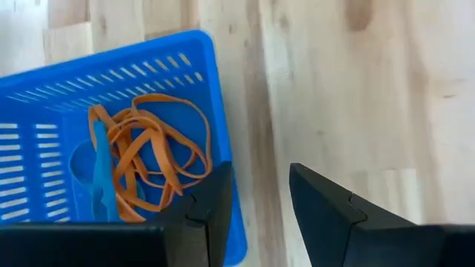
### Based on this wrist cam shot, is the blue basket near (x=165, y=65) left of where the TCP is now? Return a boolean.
true

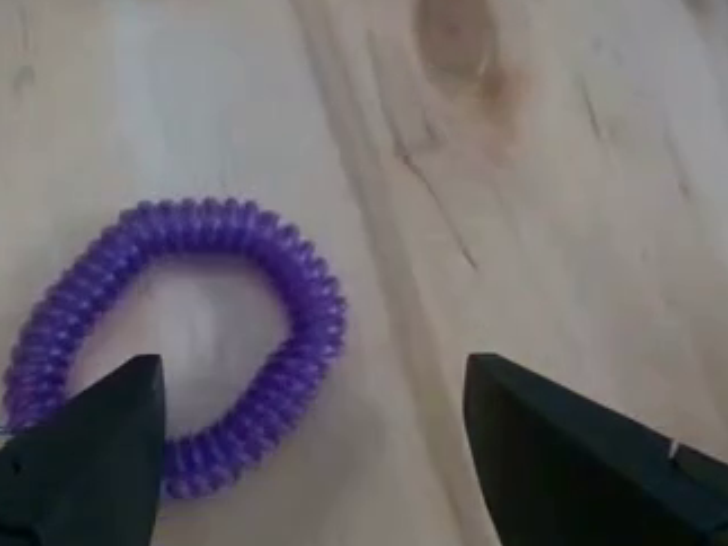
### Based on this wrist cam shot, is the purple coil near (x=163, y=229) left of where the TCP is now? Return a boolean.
true

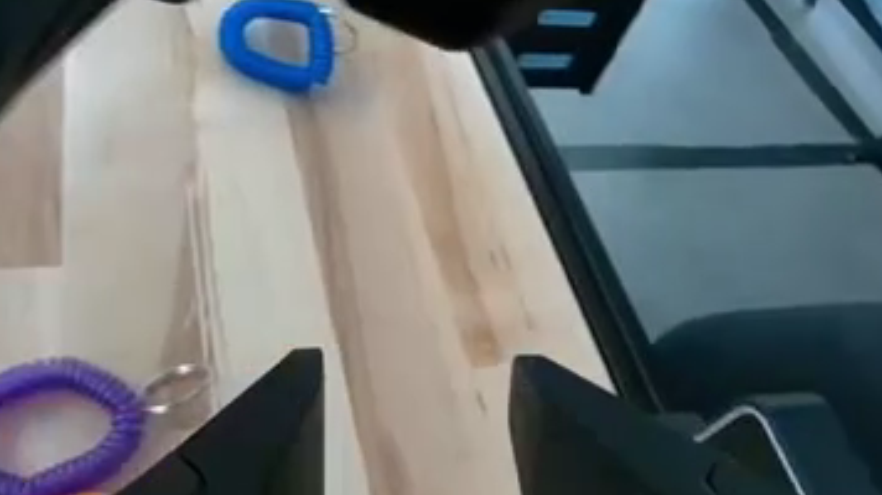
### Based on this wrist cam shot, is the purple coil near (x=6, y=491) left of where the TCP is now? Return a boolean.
true

